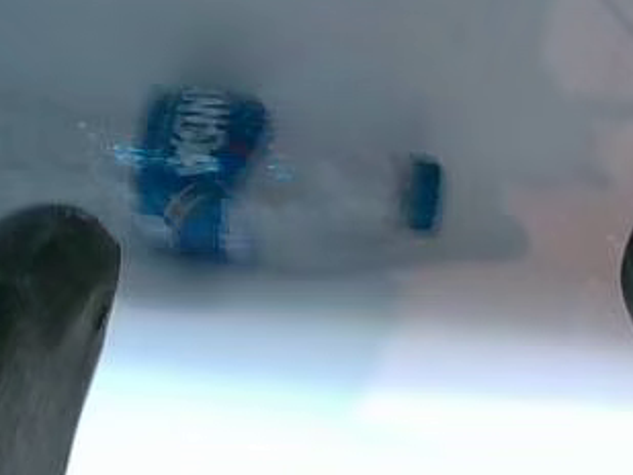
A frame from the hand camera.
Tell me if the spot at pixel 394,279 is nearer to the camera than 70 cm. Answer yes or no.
yes

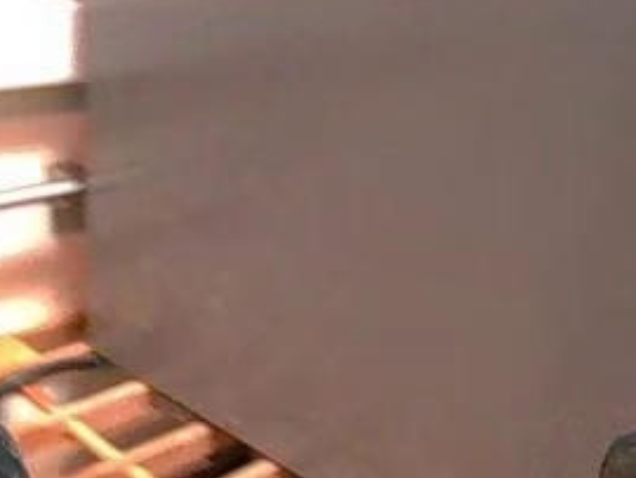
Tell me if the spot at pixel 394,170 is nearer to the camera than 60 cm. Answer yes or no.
yes

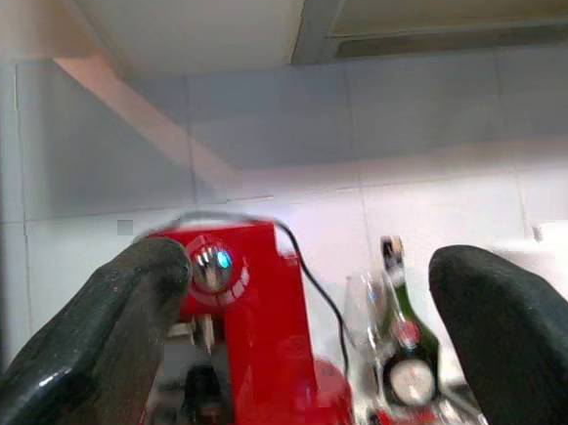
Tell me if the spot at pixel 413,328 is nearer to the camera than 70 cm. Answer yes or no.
yes

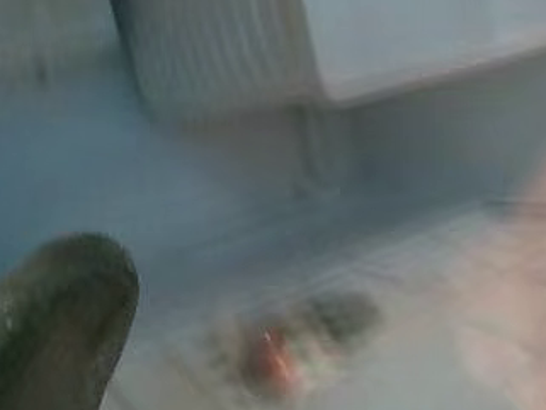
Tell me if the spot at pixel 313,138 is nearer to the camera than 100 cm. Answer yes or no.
yes

